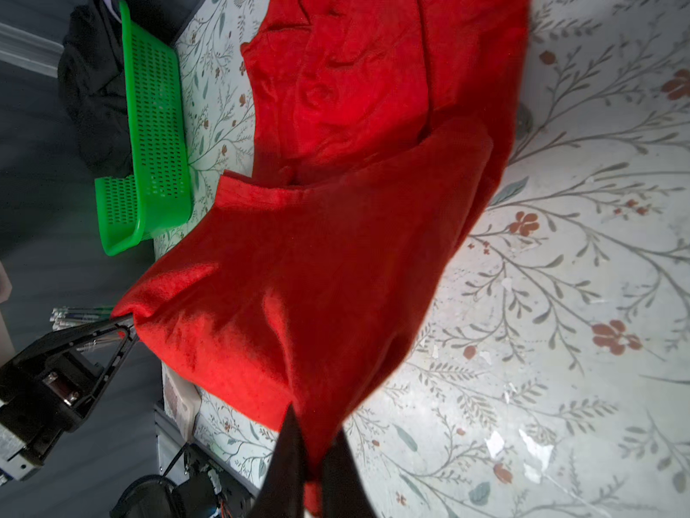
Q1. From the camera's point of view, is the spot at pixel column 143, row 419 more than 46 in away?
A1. no

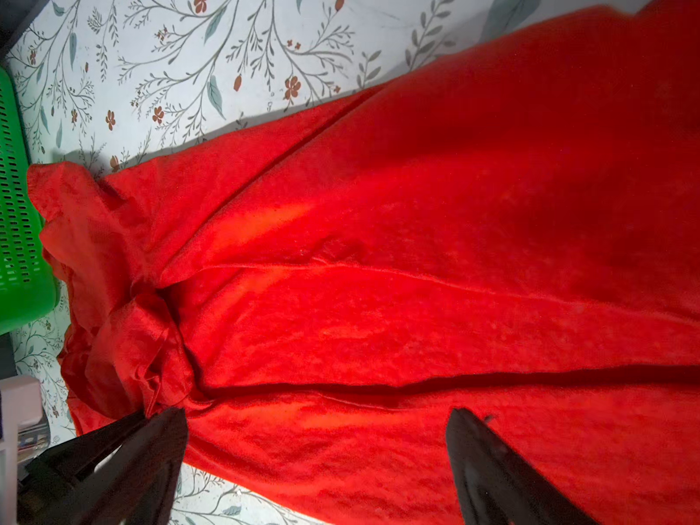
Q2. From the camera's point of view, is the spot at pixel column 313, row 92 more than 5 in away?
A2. yes

